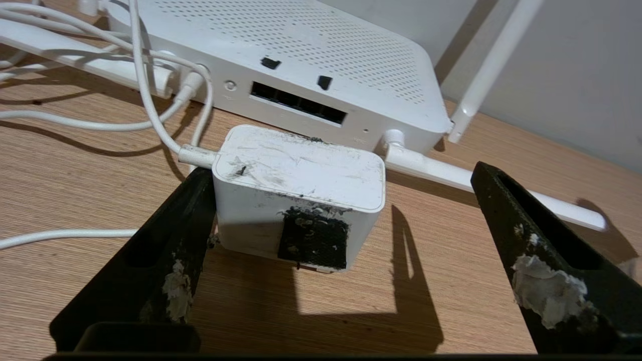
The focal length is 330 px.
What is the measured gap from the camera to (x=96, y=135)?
153 mm

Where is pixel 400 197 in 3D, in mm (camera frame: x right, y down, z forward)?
(51, 8, 207)

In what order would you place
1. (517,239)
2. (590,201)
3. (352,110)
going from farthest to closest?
(590,201), (352,110), (517,239)

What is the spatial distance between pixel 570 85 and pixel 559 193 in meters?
0.120

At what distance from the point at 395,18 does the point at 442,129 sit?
136 mm

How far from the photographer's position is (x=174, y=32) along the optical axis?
162 millimetres

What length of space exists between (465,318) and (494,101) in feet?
0.843

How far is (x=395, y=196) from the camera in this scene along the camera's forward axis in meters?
0.206

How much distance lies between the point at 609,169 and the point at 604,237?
0.153 metres

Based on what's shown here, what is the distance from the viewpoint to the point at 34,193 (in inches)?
5.16

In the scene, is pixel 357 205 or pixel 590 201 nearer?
pixel 357 205

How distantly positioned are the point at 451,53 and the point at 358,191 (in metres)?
0.262

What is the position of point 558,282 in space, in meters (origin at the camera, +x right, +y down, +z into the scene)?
(0.053, 0.022, 0.071)

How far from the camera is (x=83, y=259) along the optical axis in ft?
0.403

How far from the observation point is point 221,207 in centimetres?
9.7

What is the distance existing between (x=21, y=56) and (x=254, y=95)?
0.114 meters

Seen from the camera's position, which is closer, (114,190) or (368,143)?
(114,190)

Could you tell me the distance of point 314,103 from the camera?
0.186 meters

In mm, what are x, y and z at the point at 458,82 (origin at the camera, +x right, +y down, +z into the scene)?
(134, -100, 315)

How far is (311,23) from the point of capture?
0.215 meters

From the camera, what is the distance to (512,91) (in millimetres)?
328

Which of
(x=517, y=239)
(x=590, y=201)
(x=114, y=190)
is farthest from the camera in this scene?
(x=590, y=201)

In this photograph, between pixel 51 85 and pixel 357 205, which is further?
pixel 51 85
